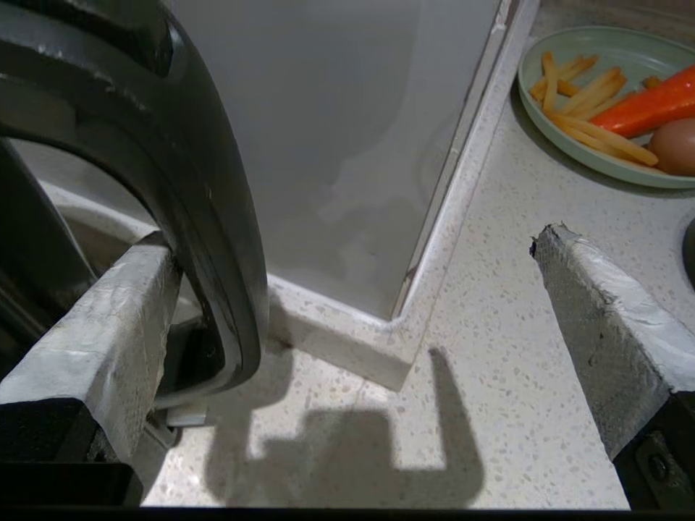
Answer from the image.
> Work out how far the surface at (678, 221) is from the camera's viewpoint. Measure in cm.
Roughly 35.3 cm
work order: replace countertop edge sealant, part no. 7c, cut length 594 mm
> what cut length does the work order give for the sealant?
the work order gives a cut length of 594 mm.
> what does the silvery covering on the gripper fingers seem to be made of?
metallic-looking tape
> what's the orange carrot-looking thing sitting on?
a pale green plate
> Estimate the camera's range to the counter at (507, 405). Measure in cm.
Roughly 26.2 cm
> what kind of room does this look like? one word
kitchen
